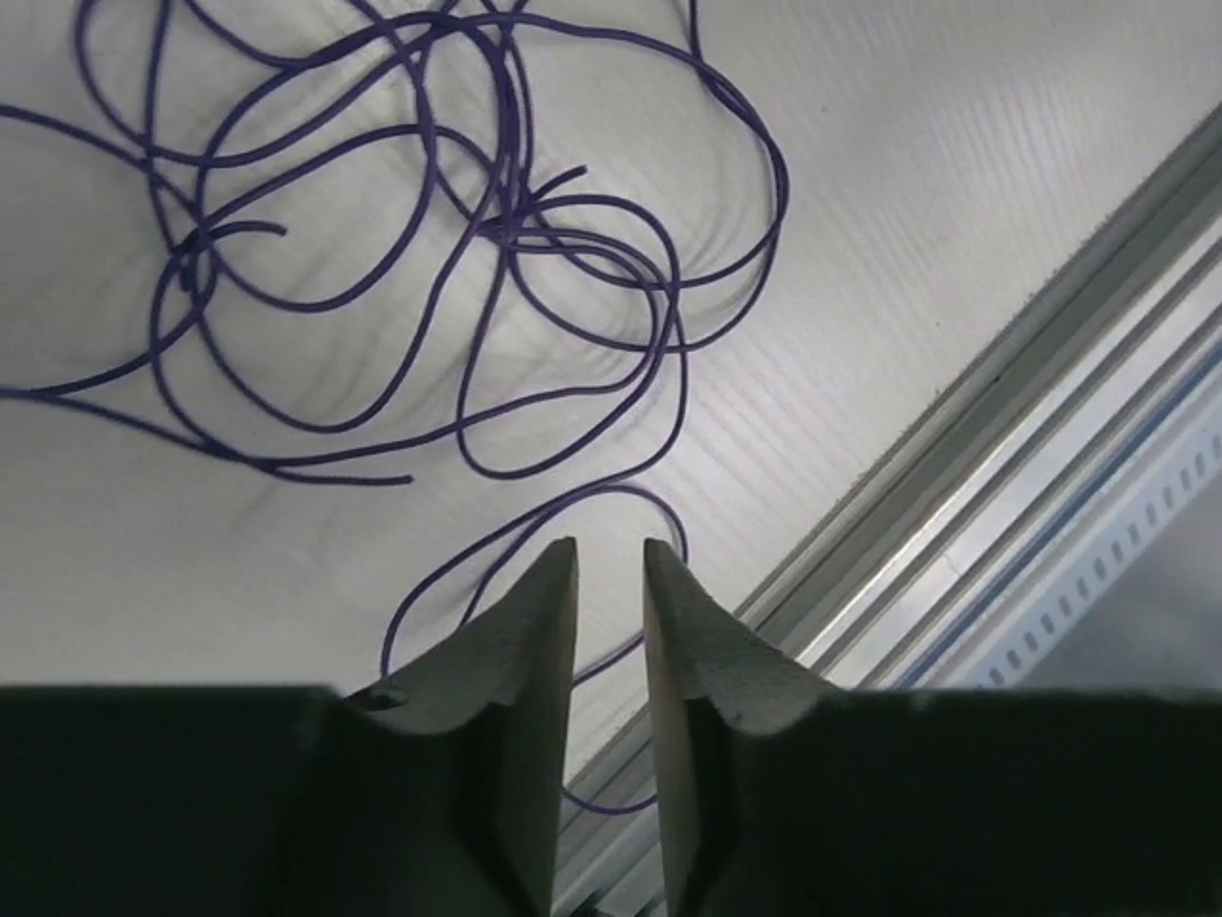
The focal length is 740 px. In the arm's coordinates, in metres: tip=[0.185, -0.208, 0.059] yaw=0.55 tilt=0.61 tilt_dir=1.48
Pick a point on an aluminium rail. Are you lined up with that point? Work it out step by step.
Aluminium rail: pixel (995, 442)
Spot straight below the gripper: (510, 475)
Gap right in the image ~ 0.183 m
Gap up in the image ~ -0.017 m (measured parallel to the ground, though from here the point appears above the landing spot)
Image right, in the arm's axes = (cos(yaw), sin(yaw)) = (cos(0.55), sin(0.55)) = (0.853, 0.523)
Image up, in the arm's axes = (-sin(yaw), cos(yaw)) = (-0.523, 0.853)
Move = gap right * image right + gap up * image up = 0.183 * (0.853, 0.523) + (-0.017) * (-0.523, 0.853) = (0.165, 0.081) m
Target = tip + move = (0.185, -0.208) + (0.165, 0.081) = (0.350, -0.127) m
Length of the move = sqrt(0.165**2 + 0.081**2) = 0.184 m
Lined up (within 0.02 m)? 0.184 >= 0.02, so no
